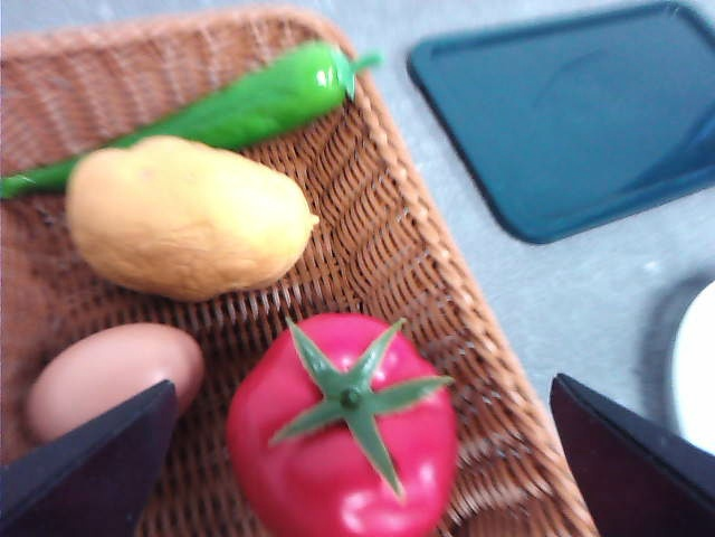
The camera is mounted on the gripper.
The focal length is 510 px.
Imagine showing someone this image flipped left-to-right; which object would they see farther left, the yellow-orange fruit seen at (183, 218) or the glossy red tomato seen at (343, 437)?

the glossy red tomato

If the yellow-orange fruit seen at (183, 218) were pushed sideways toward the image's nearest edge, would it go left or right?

left

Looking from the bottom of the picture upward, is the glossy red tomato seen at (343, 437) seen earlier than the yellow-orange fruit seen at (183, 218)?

yes

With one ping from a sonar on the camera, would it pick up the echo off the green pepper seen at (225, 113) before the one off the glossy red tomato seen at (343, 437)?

no

